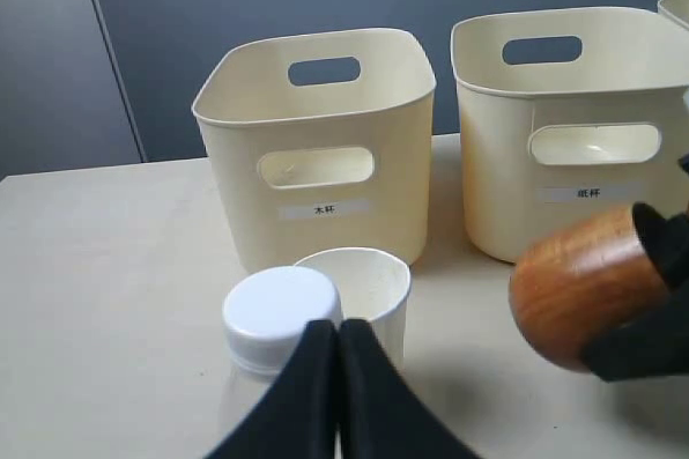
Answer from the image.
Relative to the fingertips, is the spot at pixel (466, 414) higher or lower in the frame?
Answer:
lower
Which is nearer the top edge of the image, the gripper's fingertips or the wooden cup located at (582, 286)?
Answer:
the wooden cup located at (582, 286)
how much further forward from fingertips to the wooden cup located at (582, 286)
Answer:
about 13.7 cm
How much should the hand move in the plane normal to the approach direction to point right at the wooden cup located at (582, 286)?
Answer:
right 11.6 cm; down 5.4 cm
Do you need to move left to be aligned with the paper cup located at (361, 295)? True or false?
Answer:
false
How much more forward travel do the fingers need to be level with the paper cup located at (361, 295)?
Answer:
about 20.4 cm
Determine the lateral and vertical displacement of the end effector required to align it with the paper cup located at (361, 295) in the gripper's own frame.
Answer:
right 1.7 cm; down 9.7 cm
